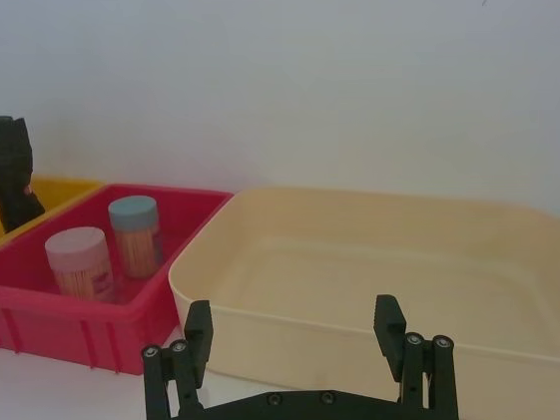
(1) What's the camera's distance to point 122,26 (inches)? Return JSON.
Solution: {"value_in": 18.6}
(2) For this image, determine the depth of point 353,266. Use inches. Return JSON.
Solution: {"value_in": 18.0}
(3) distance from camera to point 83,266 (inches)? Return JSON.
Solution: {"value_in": 13.2}
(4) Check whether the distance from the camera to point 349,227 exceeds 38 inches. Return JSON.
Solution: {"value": false}
